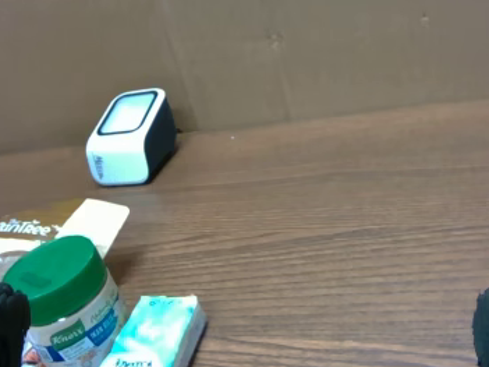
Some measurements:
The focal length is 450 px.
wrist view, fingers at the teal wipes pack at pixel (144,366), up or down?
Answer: As shown by the wrist cam, the gripper reaches the teal wipes pack at pixel (144,366) in aim by moving down.
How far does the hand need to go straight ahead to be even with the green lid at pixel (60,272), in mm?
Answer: The green lid at pixel (60,272) lies ahead of the gripper tips, along the gripper axis, by 167 mm.
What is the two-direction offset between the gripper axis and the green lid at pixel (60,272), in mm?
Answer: To center the green lid at pixel (60,272) on the tool axis, the gripper moves 135 mm left and 134 mm down.
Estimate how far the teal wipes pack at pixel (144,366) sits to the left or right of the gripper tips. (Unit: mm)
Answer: The side-to-side move that centers the gripper on the teal wipes pack at pixel (144,366) is 74 mm left.
